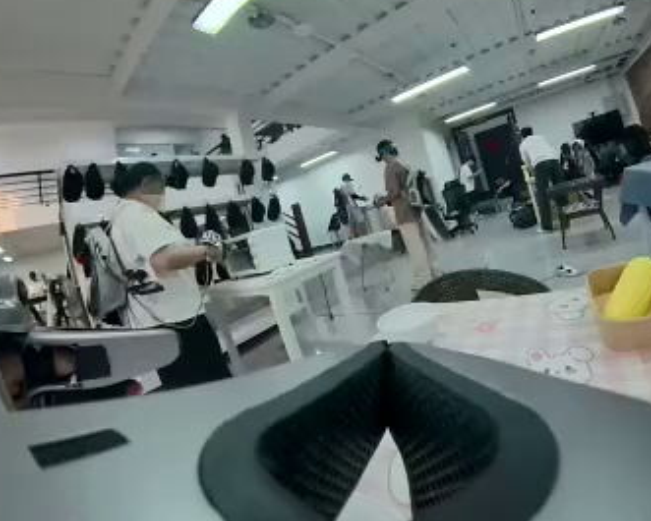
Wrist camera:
The camera is separated from the point at 626,362 by 0.22 m.
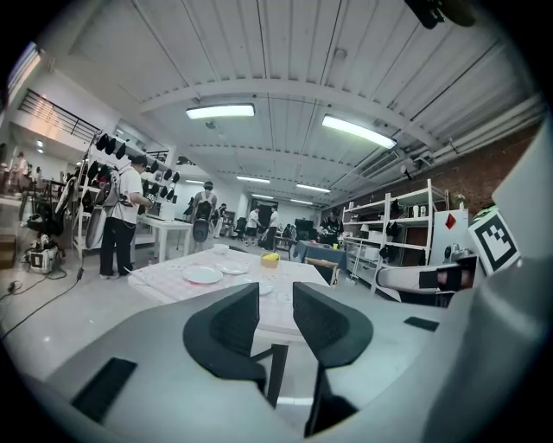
The camera is separated from the point at 291,334 by 0.26 m.
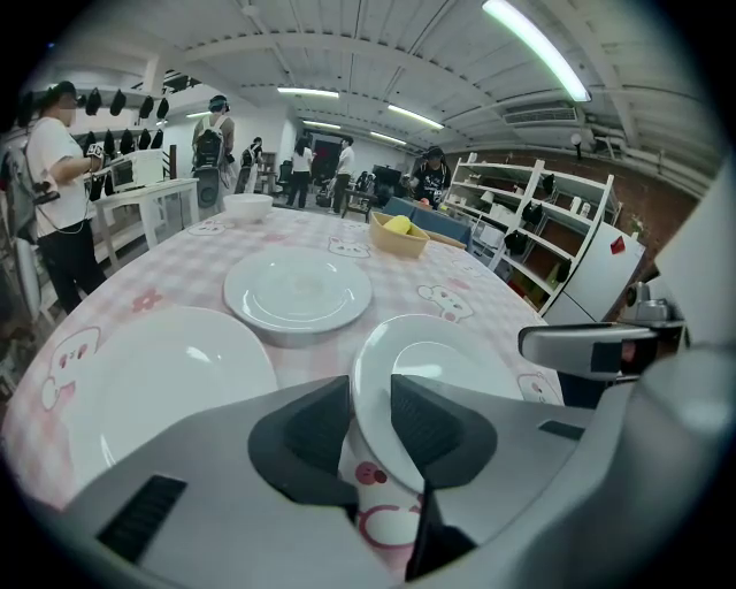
The camera is separated from the point at 485,165 by 2.46 m.
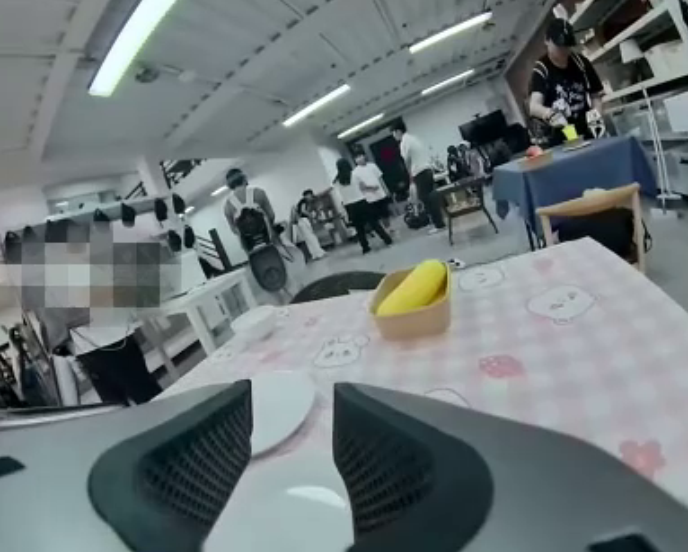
The camera is separated from the point at 132,216 by 2.36 m.
